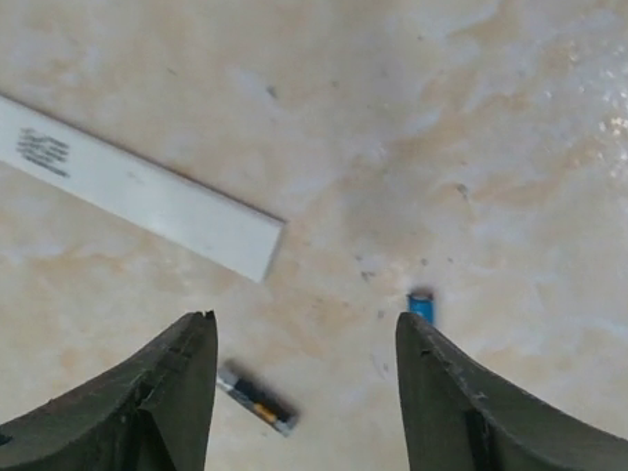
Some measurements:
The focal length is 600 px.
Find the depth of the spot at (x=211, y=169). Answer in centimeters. 25.4 cm
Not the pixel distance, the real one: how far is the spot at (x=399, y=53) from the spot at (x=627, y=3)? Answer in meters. 0.078 m
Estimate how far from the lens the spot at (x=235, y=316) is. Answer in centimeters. 26.6 cm
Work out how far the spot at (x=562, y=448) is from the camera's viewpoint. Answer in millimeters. 69 mm
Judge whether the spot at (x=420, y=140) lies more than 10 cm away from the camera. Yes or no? Yes
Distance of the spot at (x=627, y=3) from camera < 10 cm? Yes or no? No
